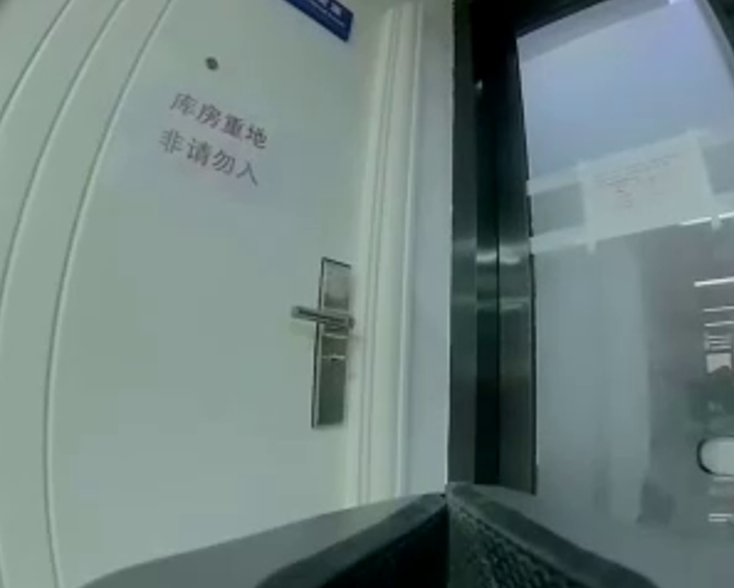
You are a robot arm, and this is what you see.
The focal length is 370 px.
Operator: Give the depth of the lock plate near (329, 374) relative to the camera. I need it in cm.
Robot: Estimated at 73.4 centimeters.
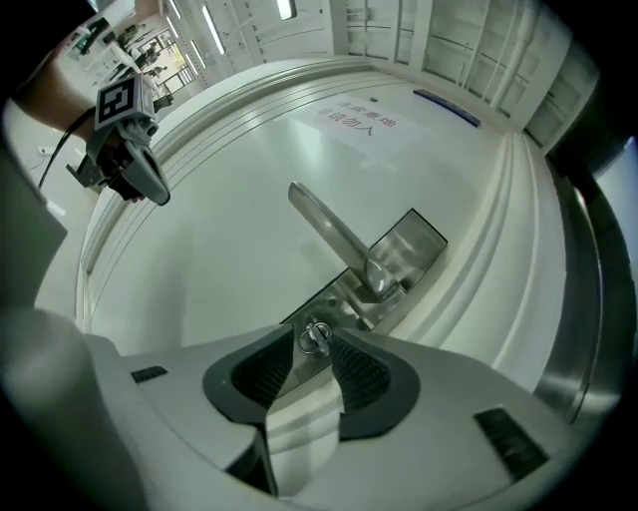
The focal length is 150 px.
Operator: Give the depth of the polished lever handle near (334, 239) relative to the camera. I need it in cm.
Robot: Estimated at 12.2 centimeters.
